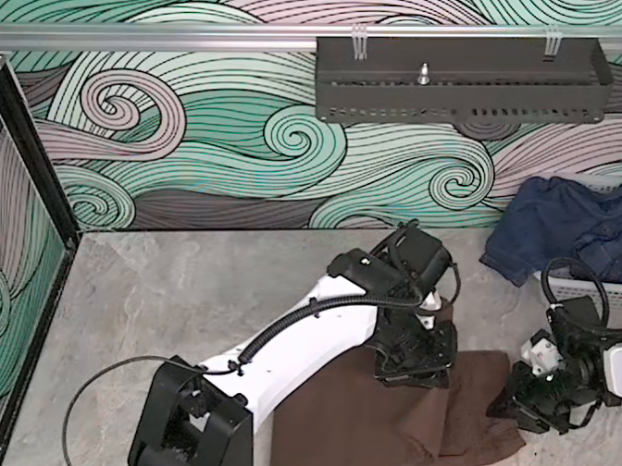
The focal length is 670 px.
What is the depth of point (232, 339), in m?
1.098
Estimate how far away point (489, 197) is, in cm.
125.2
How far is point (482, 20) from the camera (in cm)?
98.4
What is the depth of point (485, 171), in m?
1.205
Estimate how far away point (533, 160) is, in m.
1.196
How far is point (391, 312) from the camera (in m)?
0.675
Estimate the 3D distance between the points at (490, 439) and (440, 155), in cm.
50.6
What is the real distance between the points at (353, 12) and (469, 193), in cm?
40.6
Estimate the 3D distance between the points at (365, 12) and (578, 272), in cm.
56.0
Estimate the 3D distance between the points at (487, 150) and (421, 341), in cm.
52.2
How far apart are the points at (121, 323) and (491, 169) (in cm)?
69.2
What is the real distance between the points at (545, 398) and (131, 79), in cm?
78.1
